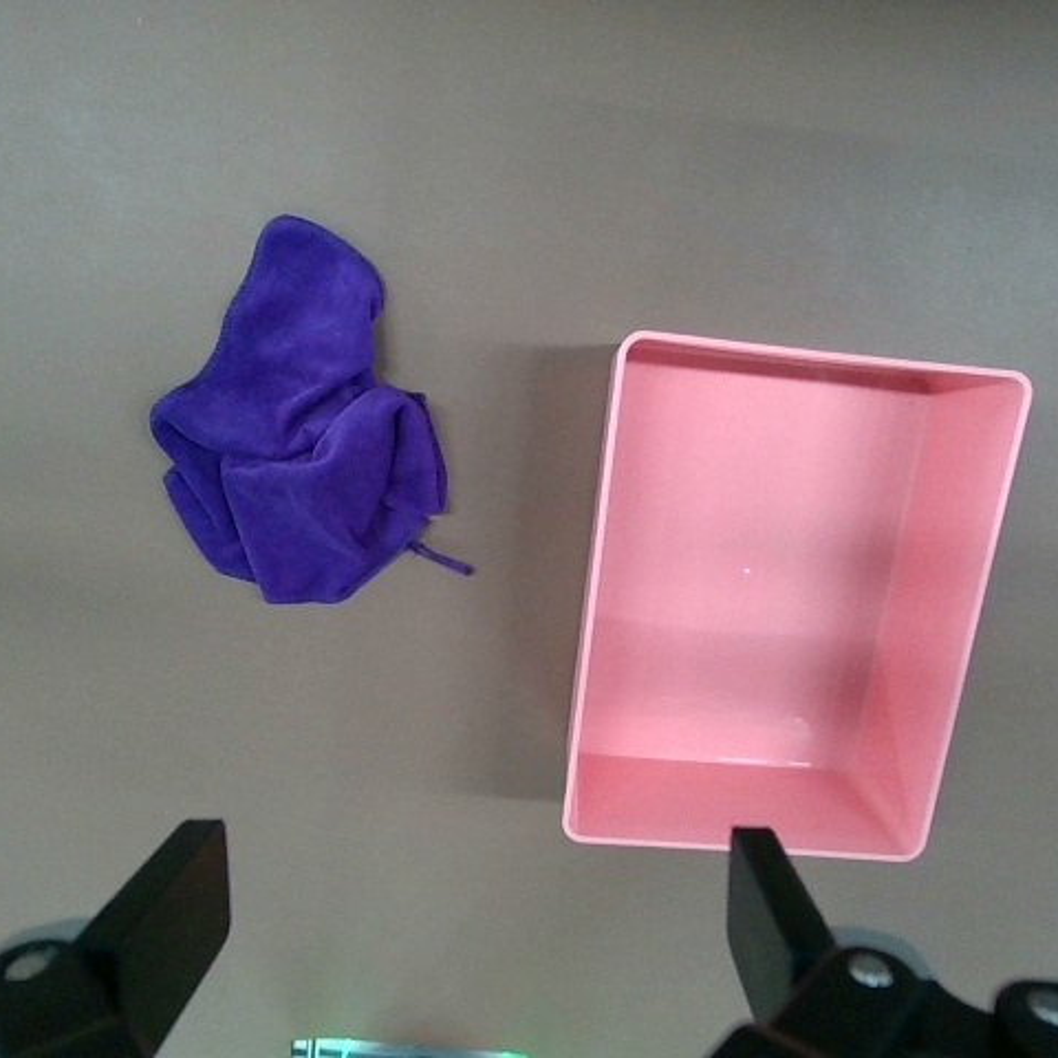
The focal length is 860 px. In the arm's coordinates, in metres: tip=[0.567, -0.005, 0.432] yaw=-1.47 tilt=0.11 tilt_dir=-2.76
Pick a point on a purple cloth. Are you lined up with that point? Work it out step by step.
Purple cloth: at (305, 479)
Where the gripper would land: (502, 483)
Error right in the picture ≈ -0.125 m
Error up in the picture ≈ 0.011 m
Picture right, in the arm's axes = (cos(yaw), sin(yaw)) = (cos(-1.47), sin(-1.47)) = (0.101, -0.995)
Picture up, in the arm's axes = (-sin(yaw), cos(yaw)) = (0.995, 0.101)
Move = error right × picture right + error up × picture up = -0.125 × (0.101, -0.995) + 0.011 × (0.995, 0.101) = (-0.002, 0.125) m
Goal = tip + move = (0.567, -0.005) + (-0.002, 0.125) = (0.565, 0.120) m
Distance to move = √((-0.002)² + 0.125²) = 0.125 m
Lined up (within 0.02 m)? 0.125 ≥ 0.02, so no
